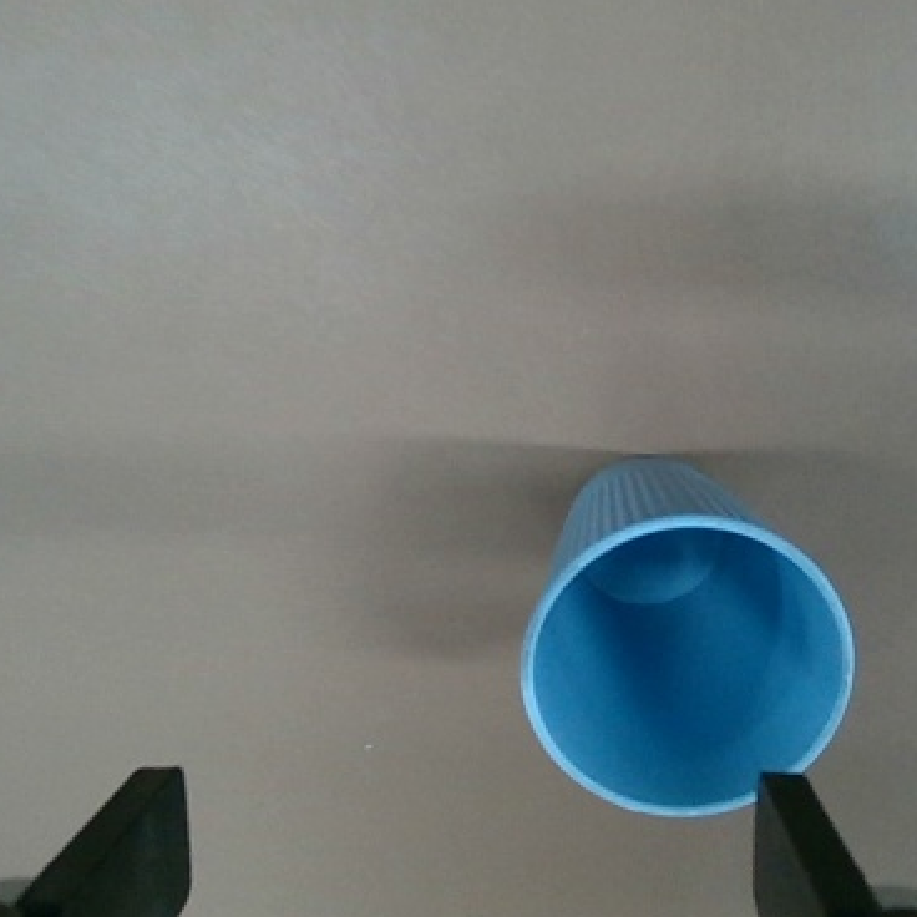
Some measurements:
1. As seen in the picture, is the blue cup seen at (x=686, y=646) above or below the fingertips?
above
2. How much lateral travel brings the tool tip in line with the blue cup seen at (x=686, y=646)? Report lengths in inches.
2.4 in to the right
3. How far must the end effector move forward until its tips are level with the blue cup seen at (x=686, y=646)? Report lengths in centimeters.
14.7 cm
